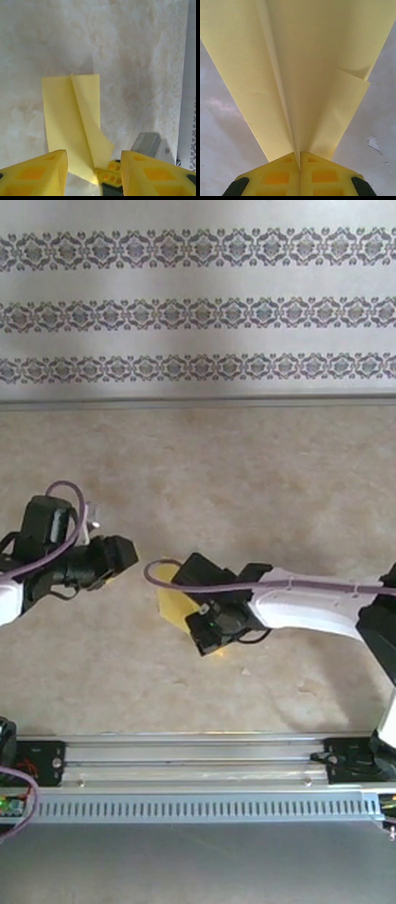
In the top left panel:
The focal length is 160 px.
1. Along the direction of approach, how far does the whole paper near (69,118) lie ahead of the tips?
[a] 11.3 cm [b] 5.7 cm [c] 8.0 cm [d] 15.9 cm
[a]
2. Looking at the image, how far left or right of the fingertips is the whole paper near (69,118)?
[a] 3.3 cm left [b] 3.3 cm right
[a]
